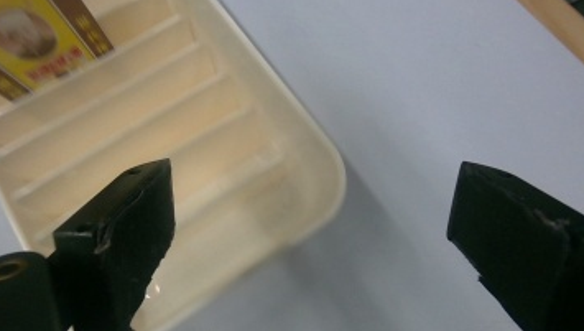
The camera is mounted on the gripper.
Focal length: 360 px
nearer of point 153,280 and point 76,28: point 76,28
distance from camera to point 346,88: 11 inches
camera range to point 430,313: 9 inches
